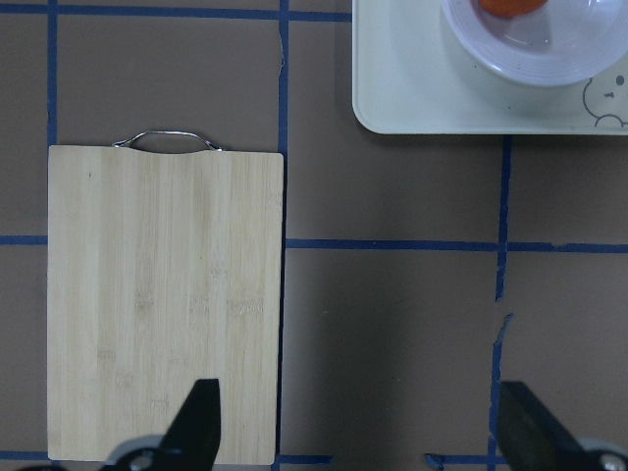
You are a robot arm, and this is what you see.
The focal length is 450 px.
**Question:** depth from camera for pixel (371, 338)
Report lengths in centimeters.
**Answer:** approximately 49.4 cm

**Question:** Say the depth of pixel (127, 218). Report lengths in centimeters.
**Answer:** approximately 47.1 cm

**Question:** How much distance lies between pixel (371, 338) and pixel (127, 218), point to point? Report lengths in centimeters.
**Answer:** approximately 28.7 cm

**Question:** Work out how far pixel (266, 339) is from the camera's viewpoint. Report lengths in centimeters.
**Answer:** approximately 48.2 cm

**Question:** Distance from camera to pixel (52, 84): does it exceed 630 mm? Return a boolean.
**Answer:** false

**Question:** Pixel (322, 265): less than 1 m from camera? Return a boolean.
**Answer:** true

